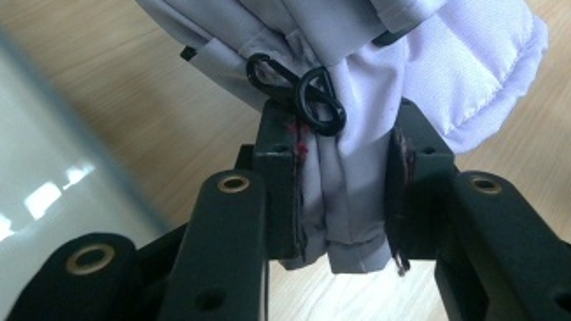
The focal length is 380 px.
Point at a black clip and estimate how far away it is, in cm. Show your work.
Location: (307, 93)
Endpoints: (258, 54), (346, 119)
Size in pixels = √((346 - 258)² + (119 - 54)²) = 109 px
Physical size ≈ 2.6 cm
Distance = focal length · physical size / size in pixels = 380 · 2.6 / 109 = 9.1 cm
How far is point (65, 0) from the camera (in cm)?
25.6
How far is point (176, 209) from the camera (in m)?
0.220
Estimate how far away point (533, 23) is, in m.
0.123
